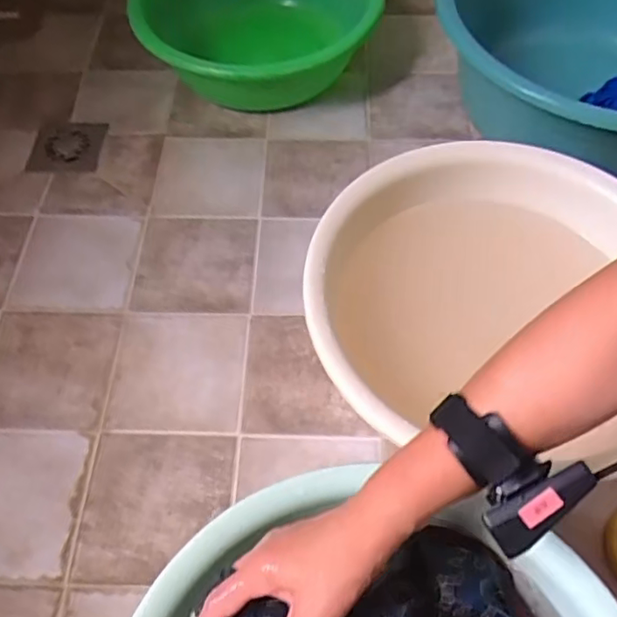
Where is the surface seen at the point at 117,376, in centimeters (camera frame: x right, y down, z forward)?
(-21.3, 7.6, 66.3)

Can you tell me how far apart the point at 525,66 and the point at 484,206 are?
0.403 meters

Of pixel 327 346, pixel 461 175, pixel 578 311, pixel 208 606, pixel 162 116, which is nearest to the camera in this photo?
pixel 578 311

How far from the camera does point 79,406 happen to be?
0.650 m

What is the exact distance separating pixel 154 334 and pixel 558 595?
48.2cm

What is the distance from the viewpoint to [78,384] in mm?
662

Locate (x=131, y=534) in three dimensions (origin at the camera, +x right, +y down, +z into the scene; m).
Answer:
(-0.173, 0.221, 0.580)

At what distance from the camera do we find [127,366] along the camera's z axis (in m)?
0.670

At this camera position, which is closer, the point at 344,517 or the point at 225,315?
the point at 344,517

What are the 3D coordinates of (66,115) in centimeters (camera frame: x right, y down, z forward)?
(-35.8, -28.5, 87.9)

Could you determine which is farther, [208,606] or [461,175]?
[461,175]

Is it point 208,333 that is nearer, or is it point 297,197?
point 208,333

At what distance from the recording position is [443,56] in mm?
954

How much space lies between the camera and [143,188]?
823 millimetres

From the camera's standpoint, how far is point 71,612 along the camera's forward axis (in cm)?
54.6

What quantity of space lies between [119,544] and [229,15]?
31.80 inches

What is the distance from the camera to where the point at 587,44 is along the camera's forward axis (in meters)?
0.925

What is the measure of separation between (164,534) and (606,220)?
57.5 centimetres

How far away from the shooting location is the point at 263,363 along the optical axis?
0.680m

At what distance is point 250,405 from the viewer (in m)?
0.649

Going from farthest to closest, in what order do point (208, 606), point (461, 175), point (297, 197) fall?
point (297, 197), point (461, 175), point (208, 606)

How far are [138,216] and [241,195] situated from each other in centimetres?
14.2

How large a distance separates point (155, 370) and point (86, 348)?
0.287ft
